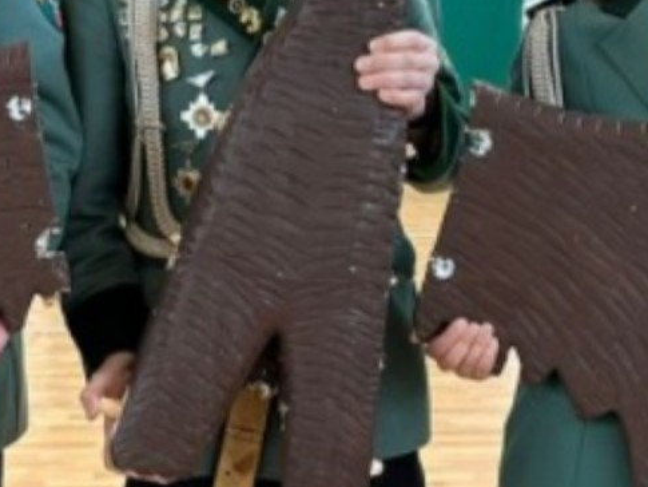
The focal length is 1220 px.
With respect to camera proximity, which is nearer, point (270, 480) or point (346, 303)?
point (346, 303)

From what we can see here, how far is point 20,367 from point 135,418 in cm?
28

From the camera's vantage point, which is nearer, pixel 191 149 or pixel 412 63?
pixel 412 63

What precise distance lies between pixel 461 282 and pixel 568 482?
25 centimetres

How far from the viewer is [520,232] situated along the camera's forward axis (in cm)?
116

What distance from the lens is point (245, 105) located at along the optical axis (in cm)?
110

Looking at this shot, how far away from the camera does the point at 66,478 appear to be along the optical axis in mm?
3235

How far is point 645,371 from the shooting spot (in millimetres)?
1185

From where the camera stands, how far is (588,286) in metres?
1.17

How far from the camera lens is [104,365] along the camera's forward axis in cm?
123

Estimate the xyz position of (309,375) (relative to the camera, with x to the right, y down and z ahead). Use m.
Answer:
(-0.01, 0.12, 1.12)

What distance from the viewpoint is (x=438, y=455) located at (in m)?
3.42

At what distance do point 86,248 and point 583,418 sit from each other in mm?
533

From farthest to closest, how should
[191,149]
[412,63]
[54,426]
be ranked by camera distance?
[54,426], [191,149], [412,63]

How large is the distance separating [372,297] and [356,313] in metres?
0.02

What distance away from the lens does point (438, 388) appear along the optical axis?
398 cm

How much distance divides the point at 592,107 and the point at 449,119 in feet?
0.52

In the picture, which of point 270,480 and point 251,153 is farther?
point 270,480

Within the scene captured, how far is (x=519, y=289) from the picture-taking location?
3.84ft

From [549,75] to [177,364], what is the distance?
19.7 inches

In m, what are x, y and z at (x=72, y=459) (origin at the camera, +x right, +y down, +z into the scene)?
(-0.69, 0.59, 3.37)

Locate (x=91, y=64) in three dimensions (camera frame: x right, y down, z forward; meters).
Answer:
(-0.25, -0.19, 1.30)

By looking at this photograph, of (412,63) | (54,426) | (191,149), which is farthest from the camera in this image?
(54,426)
